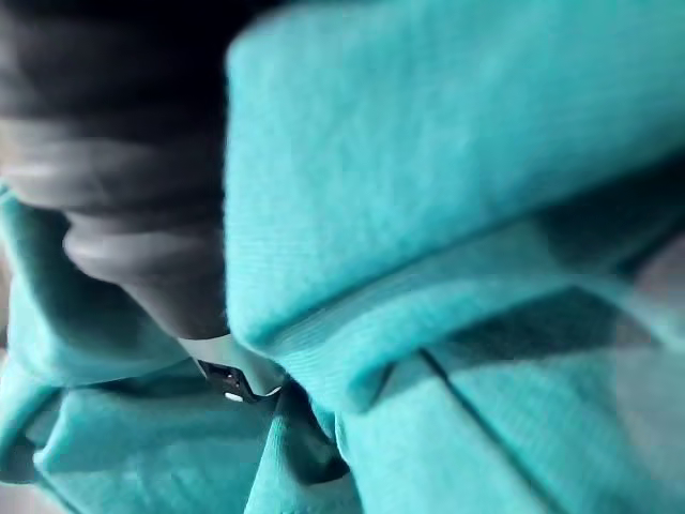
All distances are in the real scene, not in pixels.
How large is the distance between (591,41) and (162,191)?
73 millimetres

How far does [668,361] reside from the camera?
0.141 feet

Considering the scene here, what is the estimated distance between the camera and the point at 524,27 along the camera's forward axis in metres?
0.044

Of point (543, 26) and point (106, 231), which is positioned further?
point (106, 231)

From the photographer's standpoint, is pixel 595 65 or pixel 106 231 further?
pixel 106 231

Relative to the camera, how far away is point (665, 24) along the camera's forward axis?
1.68 inches

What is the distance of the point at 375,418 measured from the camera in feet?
0.210

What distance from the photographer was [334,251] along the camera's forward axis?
0.049 metres

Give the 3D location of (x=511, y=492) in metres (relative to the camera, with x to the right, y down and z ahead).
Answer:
(0.025, 0.032, 0.046)

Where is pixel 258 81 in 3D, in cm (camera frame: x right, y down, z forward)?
(-1.3, -3.2, 5.5)

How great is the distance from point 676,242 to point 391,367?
0.150 ft

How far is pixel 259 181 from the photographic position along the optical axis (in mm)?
49

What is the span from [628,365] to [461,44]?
52 millimetres

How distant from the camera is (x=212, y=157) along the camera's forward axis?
60 millimetres

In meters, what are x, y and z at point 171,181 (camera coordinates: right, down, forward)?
(-0.030, -0.016, 0.060)

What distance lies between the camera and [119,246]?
6.8 centimetres

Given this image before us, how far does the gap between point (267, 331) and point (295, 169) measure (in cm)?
3.0

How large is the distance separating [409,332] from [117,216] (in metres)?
0.062

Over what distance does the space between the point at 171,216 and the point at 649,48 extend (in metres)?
0.083

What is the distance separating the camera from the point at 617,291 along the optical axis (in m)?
0.047

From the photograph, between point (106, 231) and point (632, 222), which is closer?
point (632, 222)
